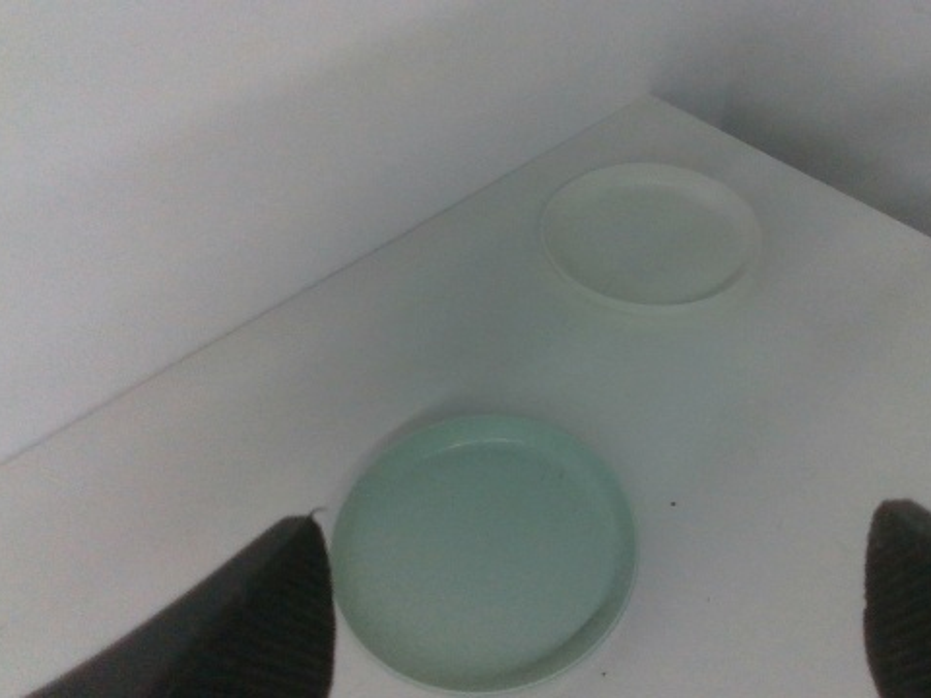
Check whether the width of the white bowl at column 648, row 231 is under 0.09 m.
No.

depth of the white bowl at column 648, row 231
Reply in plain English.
The z-distance from the camera to the white bowl at column 648, row 231 is 0.773 m.

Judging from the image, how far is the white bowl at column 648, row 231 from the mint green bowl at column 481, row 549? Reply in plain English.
From the white bowl at column 648, row 231 to the mint green bowl at column 481, row 549 it is 0.334 m.

